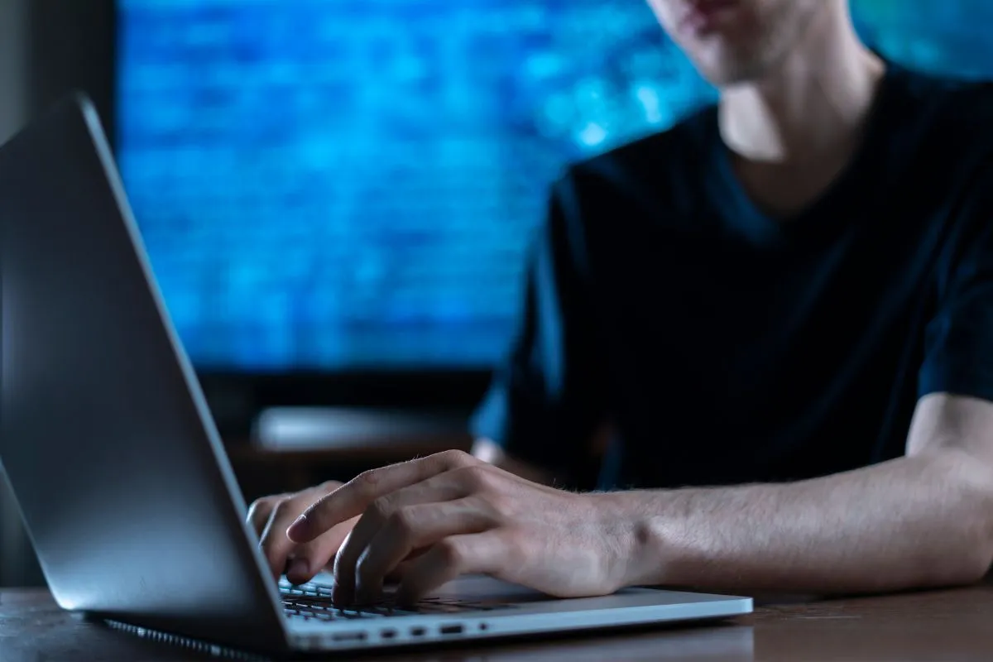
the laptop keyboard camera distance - 80 centimeters
